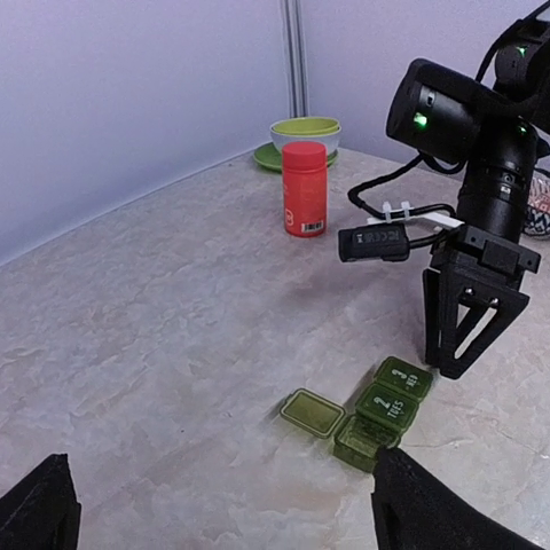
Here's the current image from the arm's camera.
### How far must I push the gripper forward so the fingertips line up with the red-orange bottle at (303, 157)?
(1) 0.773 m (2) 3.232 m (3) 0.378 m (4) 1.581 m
3

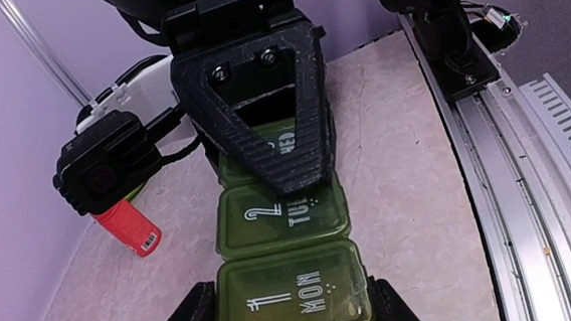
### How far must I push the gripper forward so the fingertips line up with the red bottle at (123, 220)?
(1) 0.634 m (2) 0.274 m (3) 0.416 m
2

